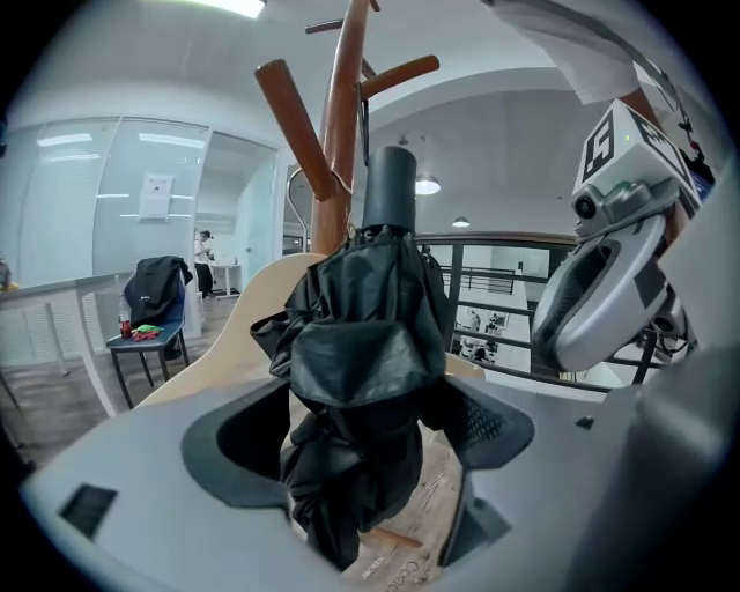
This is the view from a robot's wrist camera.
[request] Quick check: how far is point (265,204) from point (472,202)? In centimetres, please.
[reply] 514.4 centimetres
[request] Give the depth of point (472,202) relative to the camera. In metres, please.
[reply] 4.281 metres
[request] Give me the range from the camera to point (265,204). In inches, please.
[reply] 80.4 inches
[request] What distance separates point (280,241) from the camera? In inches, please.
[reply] 82.4 inches
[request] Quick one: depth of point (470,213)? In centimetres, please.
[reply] 467.2 centimetres
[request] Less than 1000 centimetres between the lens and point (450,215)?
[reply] yes
